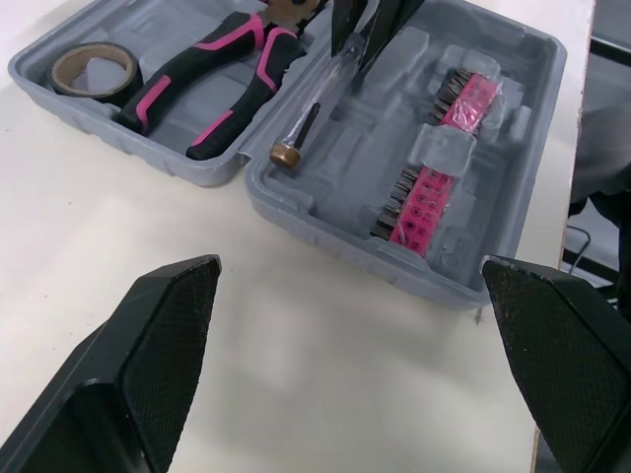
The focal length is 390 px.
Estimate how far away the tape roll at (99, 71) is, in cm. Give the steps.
Real size ≈ 4.3 cm
Endpoints: (55, 62), (142, 80)
Size in the image = sqrt((142 - 55)^2 + (80 - 62)^2) = 89 px
Distance = focal length * real size / size in the image = 390 * 4.3 / 89 = 18.8 cm
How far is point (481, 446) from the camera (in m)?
0.14
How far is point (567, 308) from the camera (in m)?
0.07
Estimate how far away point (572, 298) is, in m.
0.07
